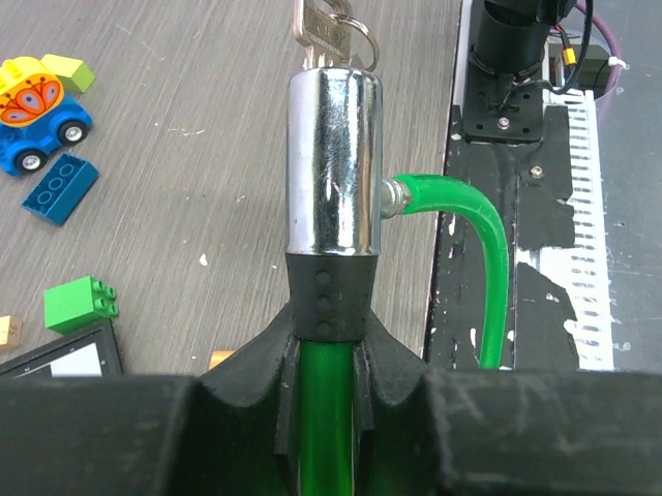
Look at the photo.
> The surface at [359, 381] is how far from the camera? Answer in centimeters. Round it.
8
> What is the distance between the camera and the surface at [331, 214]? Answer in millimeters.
93
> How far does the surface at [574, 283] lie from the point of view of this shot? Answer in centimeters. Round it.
34
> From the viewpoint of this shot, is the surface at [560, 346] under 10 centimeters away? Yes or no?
no
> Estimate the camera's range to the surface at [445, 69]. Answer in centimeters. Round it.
45
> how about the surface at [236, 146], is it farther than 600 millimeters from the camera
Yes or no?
no
